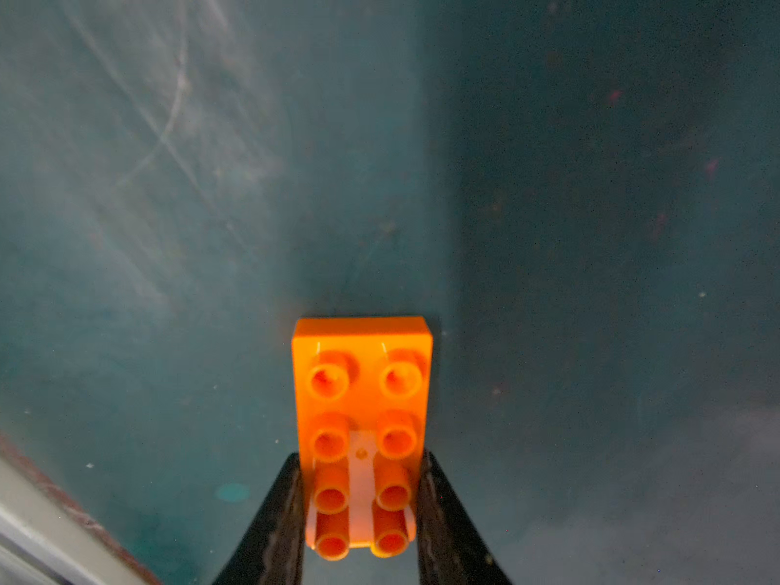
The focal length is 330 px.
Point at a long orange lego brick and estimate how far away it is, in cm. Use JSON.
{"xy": [361, 385], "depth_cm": 7.8}
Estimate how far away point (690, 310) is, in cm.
9.1
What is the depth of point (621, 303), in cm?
8.8
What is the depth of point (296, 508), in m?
0.085
